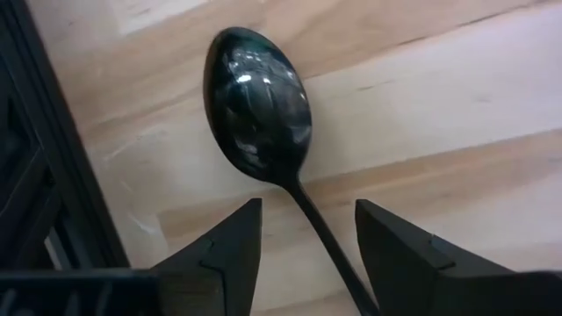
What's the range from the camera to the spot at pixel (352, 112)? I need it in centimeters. About 12.4 cm
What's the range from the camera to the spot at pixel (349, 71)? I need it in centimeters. About 12.0 cm
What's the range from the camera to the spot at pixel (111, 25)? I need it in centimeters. About 13.5 cm
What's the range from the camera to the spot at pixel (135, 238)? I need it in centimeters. About 16.2 cm
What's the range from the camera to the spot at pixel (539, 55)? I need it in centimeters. About 10.7 cm
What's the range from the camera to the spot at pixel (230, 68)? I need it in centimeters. About 10.9 cm
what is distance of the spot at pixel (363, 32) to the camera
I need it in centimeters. About 11.6 cm
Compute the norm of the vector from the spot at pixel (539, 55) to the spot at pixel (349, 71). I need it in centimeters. About 7.0 cm
